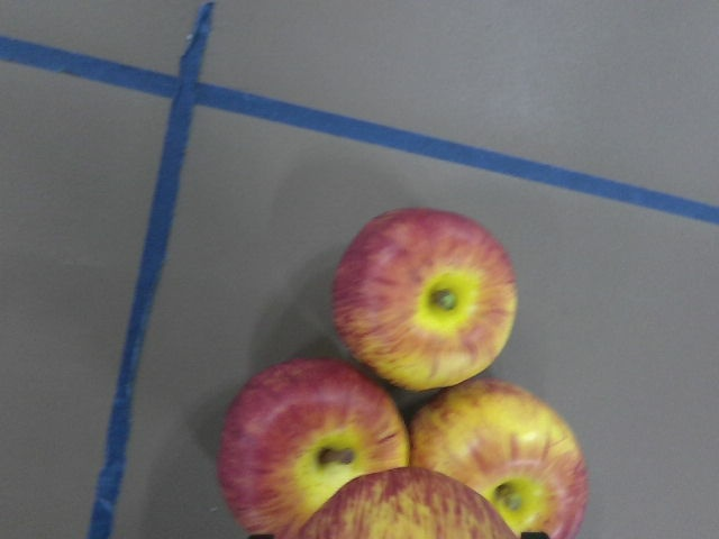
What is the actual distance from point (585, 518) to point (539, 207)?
0.165m

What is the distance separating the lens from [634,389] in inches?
10.99

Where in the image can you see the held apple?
(404, 508)

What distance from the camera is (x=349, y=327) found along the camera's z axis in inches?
7.78

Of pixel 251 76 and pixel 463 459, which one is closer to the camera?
pixel 463 459

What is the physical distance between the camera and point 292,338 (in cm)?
24.0

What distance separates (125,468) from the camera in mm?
225

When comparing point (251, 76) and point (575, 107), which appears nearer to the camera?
point (251, 76)

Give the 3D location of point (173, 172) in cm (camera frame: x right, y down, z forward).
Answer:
(-8.1, -4.4, 22.8)

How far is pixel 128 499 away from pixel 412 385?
0.136 m

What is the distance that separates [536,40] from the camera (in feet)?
0.870

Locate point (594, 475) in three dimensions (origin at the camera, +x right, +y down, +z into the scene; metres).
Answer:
(0.124, 0.108, 0.274)

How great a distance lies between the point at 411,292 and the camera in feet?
0.621

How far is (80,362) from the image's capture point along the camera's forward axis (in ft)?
0.726

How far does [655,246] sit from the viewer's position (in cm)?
28.1

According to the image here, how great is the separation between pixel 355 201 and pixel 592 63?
0.148 m

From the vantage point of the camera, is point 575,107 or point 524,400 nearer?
point 524,400

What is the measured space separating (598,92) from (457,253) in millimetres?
148
